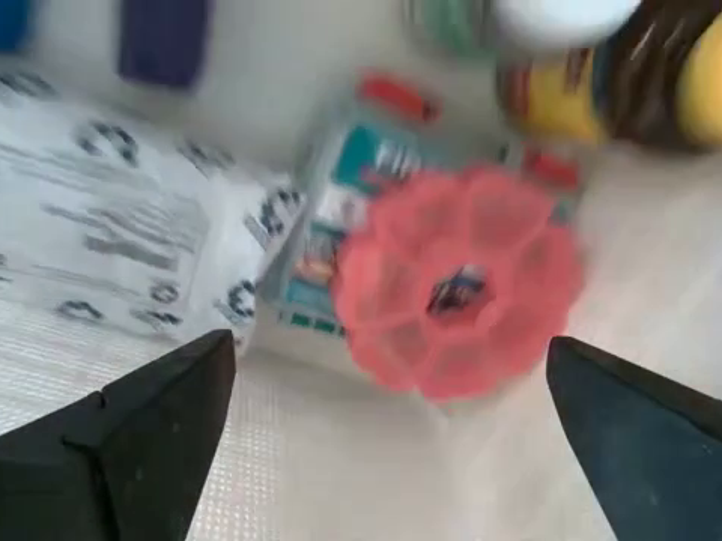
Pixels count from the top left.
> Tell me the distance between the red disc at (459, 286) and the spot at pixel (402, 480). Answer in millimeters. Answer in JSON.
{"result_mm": 111}
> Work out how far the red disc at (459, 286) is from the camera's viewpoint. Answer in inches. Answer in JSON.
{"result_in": 9.5}
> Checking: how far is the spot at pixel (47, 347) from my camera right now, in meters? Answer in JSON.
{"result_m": 0.222}
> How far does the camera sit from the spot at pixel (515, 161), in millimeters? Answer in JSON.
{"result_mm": 255}
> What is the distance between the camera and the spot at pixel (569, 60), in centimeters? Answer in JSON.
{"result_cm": 20.2}
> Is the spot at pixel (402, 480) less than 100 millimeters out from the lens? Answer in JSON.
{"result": false}
